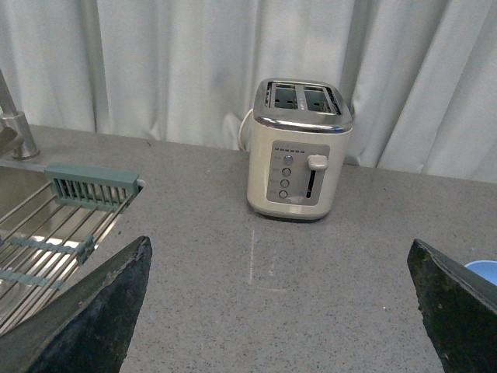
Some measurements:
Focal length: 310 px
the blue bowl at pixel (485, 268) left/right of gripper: right
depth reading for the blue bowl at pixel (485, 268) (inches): 16
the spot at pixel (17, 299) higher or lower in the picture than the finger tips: lower
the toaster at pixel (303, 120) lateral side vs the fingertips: right
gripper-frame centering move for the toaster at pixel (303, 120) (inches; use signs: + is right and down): [3, 3]
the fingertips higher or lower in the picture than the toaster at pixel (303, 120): lower
